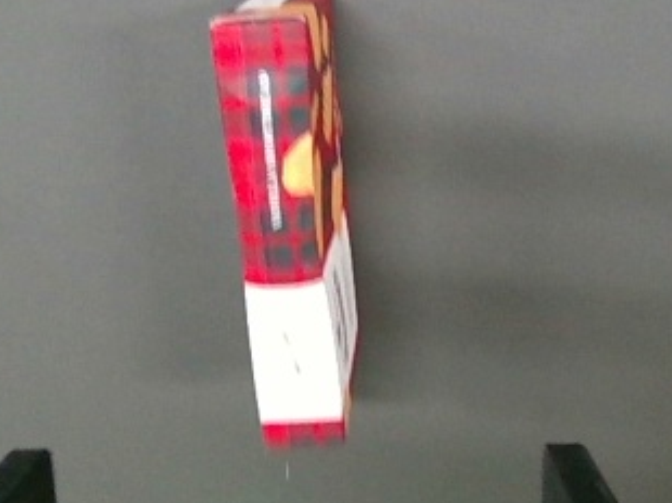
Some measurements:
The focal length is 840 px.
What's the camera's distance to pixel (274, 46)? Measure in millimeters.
From where the picture was taken, pixel (274, 46) is about 347 mm away.
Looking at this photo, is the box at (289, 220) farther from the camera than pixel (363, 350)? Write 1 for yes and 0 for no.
0
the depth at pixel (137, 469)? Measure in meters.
The distance from the camera to pixel (137, 469) is 0.567 m.
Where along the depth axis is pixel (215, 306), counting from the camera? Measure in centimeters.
Pixel (215, 306) sits 51.3 cm from the camera.
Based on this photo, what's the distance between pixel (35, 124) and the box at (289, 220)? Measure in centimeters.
The straight-line distance between pixel (35, 124) and the box at (289, 220) is 18.4 cm.
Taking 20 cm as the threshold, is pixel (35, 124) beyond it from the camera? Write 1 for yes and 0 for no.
1
